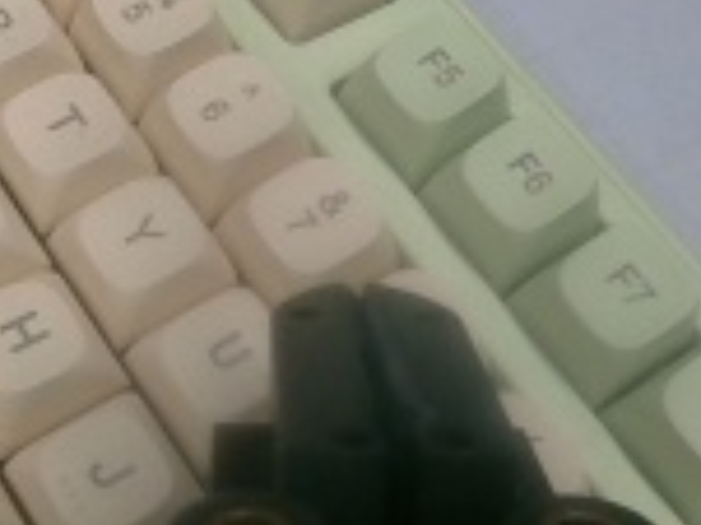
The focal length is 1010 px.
Estimate depth: pixel column 345, row 202.
A. 127 mm B. 218 mm

A

For this image, determine the depth of pixel column 401, row 95.
A. 59 mm B. 207 mm C. 90 mm D. 136 mm

D

How far does the camera sit from pixel column 587, row 30?
A. 208 mm B. 148 mm

A

